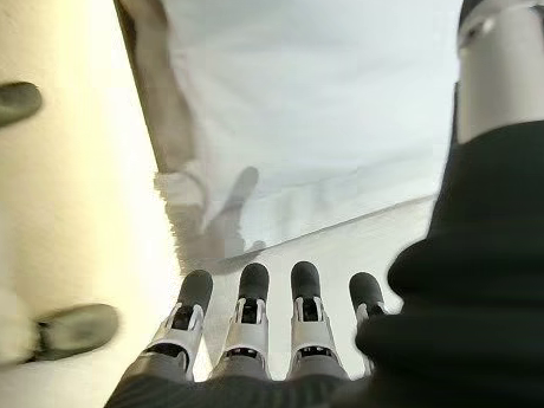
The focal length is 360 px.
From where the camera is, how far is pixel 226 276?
370mm

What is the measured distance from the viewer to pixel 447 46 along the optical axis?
0.315m

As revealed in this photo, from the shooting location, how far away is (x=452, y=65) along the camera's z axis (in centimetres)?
31.0

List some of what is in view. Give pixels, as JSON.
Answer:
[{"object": "duvet hem", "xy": [198, 194]}]

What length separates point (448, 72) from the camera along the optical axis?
307mm

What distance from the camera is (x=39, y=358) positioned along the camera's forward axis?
1.700 feet
